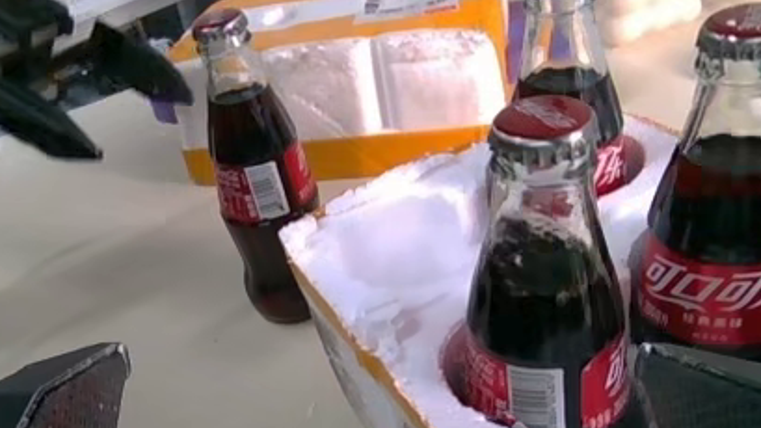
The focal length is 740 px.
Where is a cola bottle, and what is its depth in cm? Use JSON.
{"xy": [267, 183], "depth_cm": 37.7}
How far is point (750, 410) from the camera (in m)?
0.076
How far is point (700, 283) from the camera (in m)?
0.239
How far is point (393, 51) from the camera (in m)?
0.480
